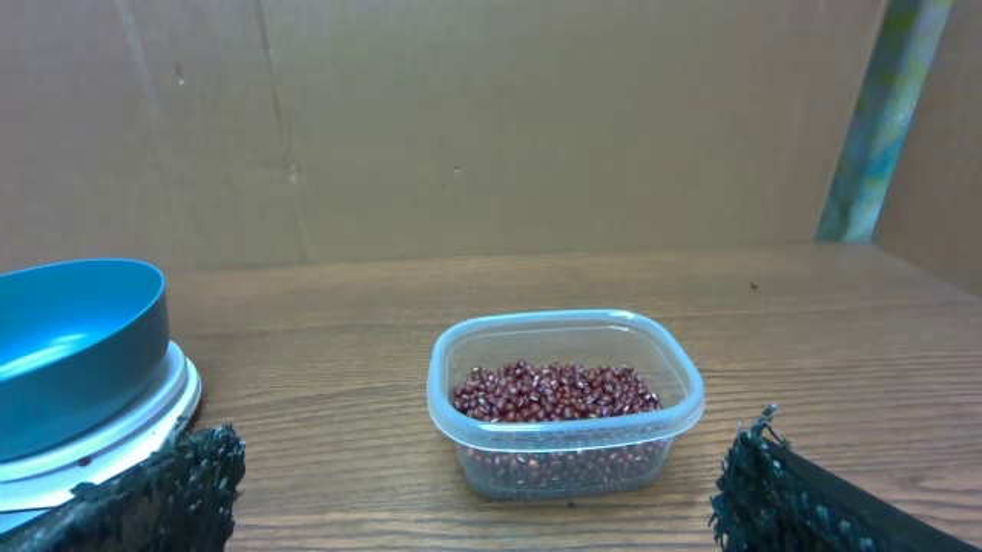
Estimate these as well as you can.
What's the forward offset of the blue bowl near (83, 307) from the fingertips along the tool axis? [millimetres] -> 265 millimeters
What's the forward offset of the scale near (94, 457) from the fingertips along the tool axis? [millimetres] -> 157 millimeters
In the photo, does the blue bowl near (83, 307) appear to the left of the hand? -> yes
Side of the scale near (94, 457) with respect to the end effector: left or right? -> left
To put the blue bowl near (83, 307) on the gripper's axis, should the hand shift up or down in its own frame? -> down
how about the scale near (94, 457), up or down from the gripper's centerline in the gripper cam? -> down
